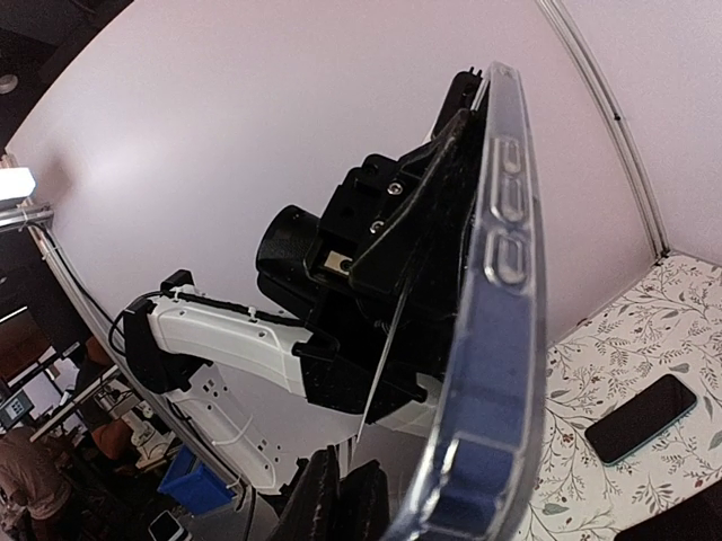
(1) Is the tool tip left of the phone at pixel (617, 434)?
[1] No [2] Yes
Solution: 2
(2) How far does the hand need to go straight ahead to be even with the phone at pixel (617, 434)?
[1] 18.2 centimetres [2] 11.7 centimetres [3] 7.5 centimetres [4] 28.4 centimetres
Solution: 1
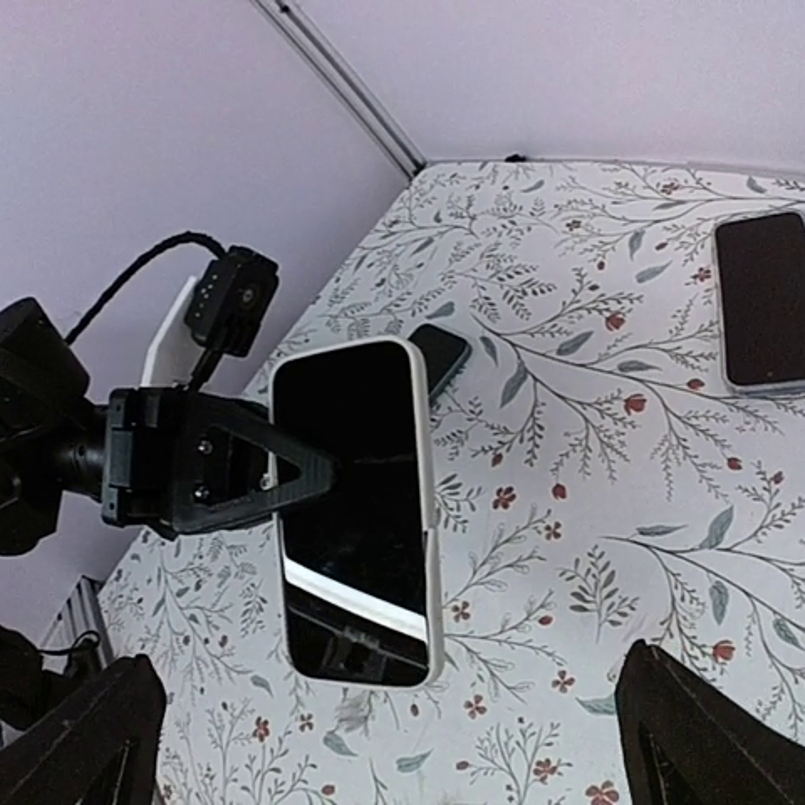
(3) Is the tool tip left of the phone case at pixel (797, 386)?
[1] Yes [2] No
Solution: 1
(4) How far does the hand need to go straight ahead to be even with the phone case at pixel (797, 386)?
[1] 5.1 centimetres [2] 17.9 centimetres [3] 9.6 centimetres [4] 33.4 centimetres
Solution: 2
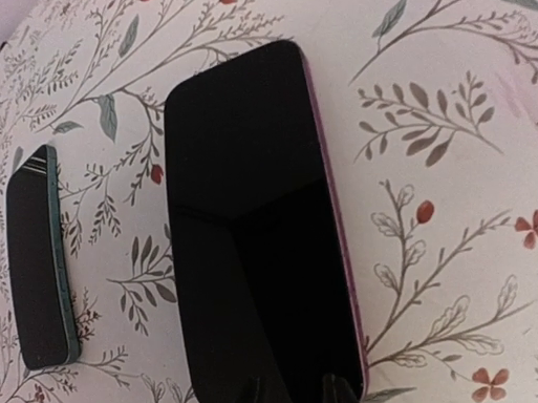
(5) How far does the hand need to go straight ahead to be even with the phone at pixel (269, 310)?
[1] 3.2 centimetres [2] 6.5 centimetres
Solution: 1
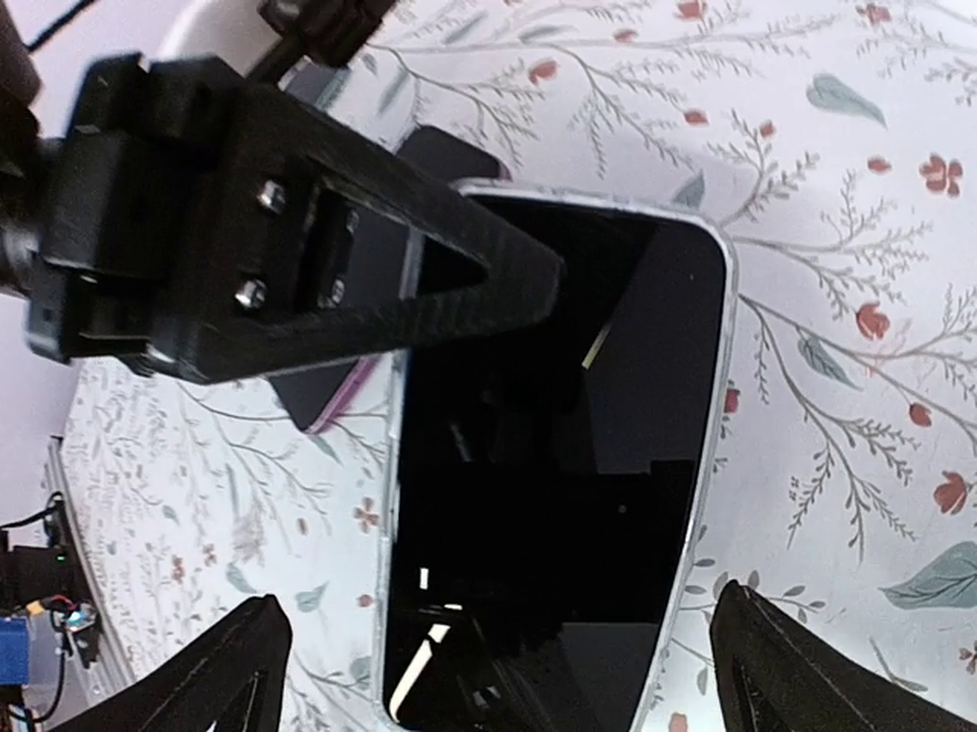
(6) How far does the hand need to go straight ahead to be even with the phone at pixel (554, 464)?
[1] 0.8 centimetres [2] 3.1 centimetres [3] 1.6 centimetres [4] 0.4 centimetres
Solution: 2
